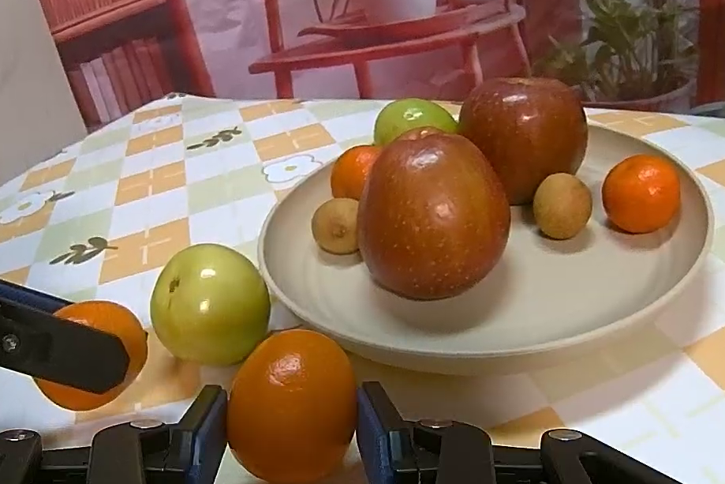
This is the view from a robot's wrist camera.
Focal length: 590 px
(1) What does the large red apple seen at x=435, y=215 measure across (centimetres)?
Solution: 5.7 centimetres
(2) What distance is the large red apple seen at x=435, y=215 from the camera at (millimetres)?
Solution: 198 millimetres
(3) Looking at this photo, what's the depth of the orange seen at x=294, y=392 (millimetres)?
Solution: 137 millimetres
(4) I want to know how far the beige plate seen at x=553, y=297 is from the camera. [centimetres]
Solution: 20.9 centimetres
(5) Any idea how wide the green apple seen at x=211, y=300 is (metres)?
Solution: 0.044 metres
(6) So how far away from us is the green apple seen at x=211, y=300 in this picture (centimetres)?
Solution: 20.6 centimetres
